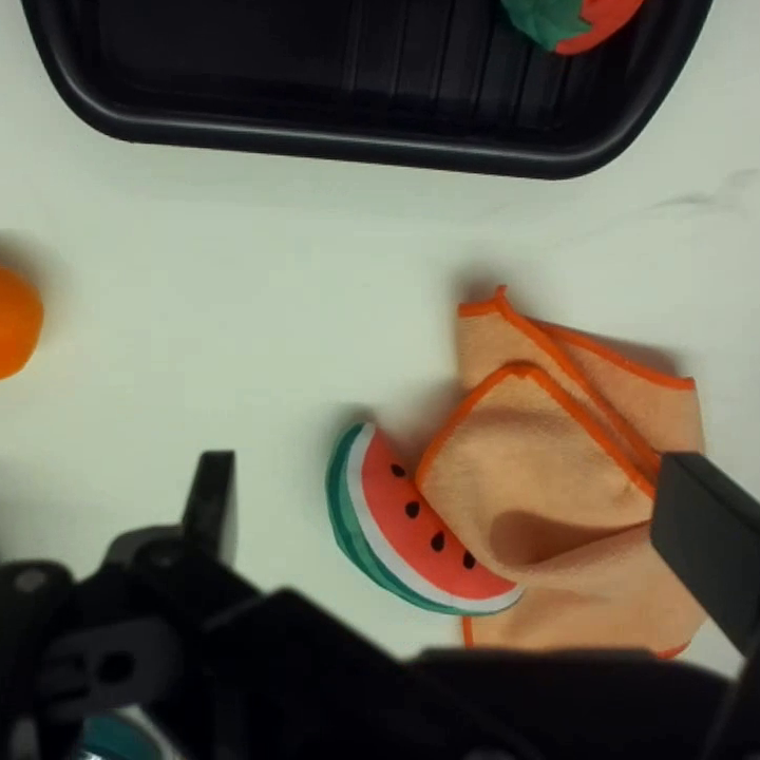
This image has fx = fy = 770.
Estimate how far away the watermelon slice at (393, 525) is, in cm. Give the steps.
Real span ≈ 11.0 cm
Edges: (332, 456), (471, 615)
Span in the image = √((471 − 332)² + (615 − 456)²) = 211 px
Distance = focal length × real span / span in the image = 770 × 11.0 / 211 = 40.1 cm
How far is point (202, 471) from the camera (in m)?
0.144
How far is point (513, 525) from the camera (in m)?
0.392
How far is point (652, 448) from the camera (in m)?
0.391
